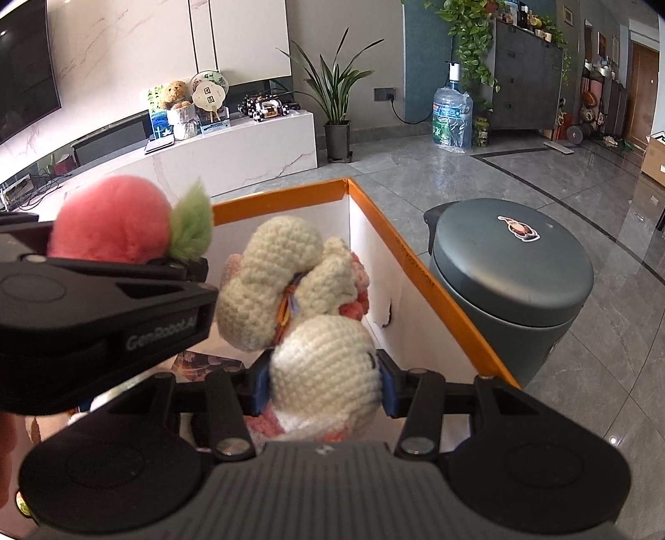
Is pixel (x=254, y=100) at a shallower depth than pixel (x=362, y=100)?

Yes

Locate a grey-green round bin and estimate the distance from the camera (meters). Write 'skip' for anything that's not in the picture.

(x=512, y=271), 0.3 m

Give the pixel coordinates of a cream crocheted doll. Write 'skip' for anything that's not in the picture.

(x=323, y=367)

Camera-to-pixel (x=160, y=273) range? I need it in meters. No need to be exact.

Around 0.1 m

